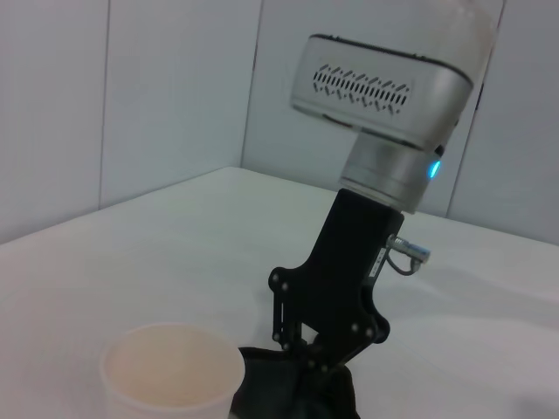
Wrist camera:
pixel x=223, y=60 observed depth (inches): 34.6
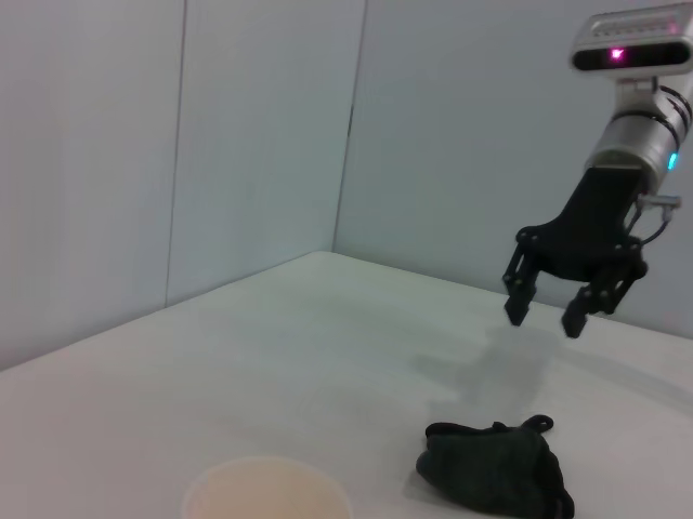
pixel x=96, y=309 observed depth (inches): 24.1
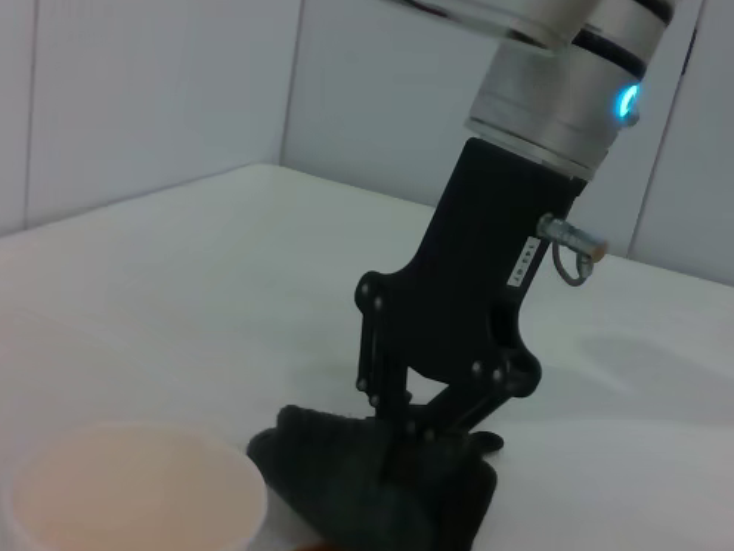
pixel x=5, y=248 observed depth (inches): 24.4
